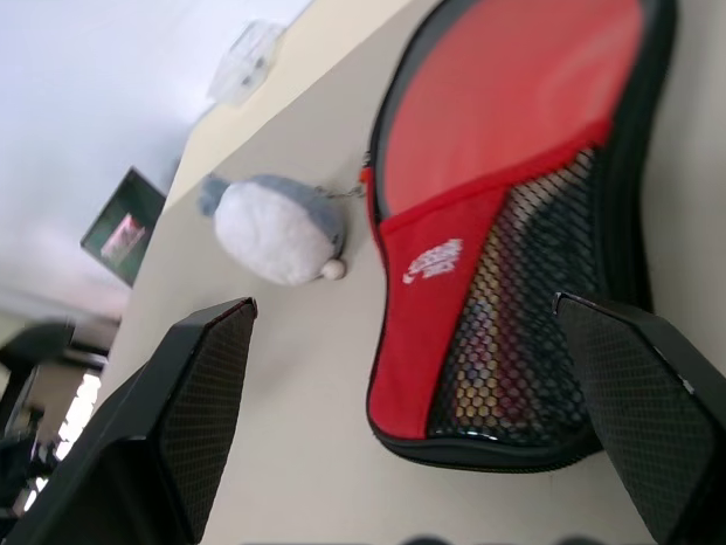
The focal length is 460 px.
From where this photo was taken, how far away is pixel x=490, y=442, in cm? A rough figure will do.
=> around 16 cm
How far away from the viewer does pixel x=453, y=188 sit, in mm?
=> around 230 mm
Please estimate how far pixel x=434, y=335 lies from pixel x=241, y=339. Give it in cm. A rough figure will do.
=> around 12 cm
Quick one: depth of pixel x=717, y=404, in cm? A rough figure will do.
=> around 6 cm
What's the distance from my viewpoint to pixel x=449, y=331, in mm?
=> around 191 mm
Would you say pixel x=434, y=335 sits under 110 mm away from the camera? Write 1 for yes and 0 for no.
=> 0
